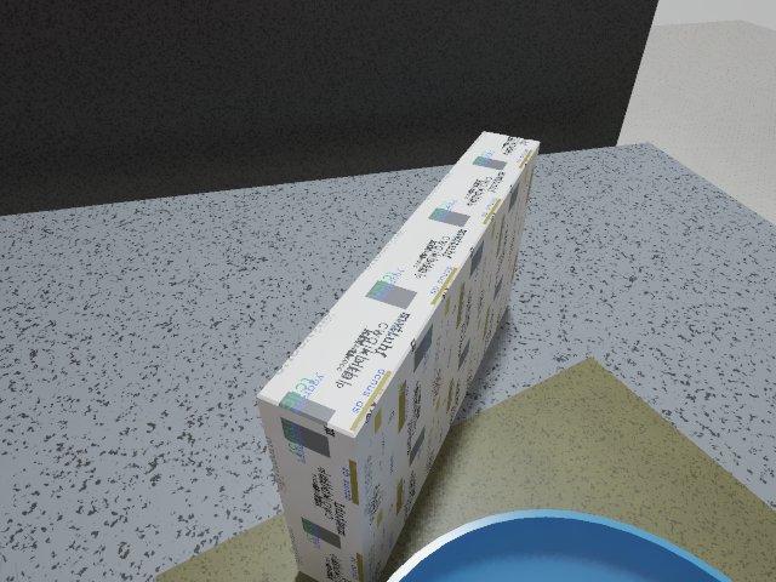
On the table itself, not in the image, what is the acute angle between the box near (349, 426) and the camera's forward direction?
About 26 degrees

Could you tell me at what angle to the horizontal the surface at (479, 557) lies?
About 57 degrees

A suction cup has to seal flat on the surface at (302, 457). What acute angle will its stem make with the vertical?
About 90 degrees

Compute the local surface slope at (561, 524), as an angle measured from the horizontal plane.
About 82 degrees

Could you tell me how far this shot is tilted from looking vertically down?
About 51 degrees

